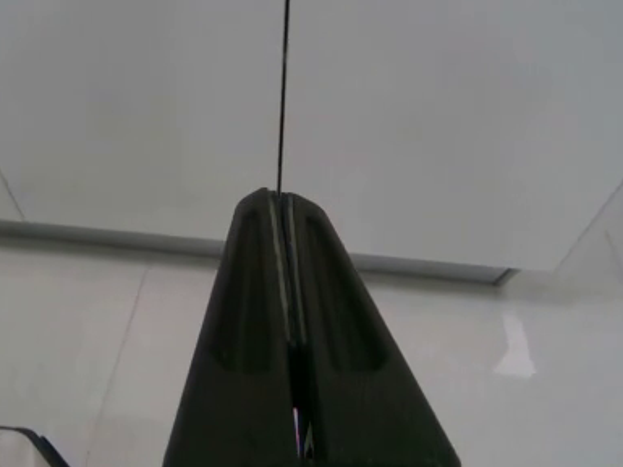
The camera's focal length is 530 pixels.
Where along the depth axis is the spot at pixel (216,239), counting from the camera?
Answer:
The camera is 0.861 meters from the spot at pixel (216,239).
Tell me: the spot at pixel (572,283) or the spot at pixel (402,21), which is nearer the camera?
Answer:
Going with the spot at pixel (402,21).
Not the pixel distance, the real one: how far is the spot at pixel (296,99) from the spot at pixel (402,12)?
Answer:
It's about 0.145 meters.
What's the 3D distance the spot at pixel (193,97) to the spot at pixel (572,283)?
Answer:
About 0.711 meters apart.
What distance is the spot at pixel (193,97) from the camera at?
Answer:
Its depth is about 0.594 meters.
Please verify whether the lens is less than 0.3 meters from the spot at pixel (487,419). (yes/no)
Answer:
No.
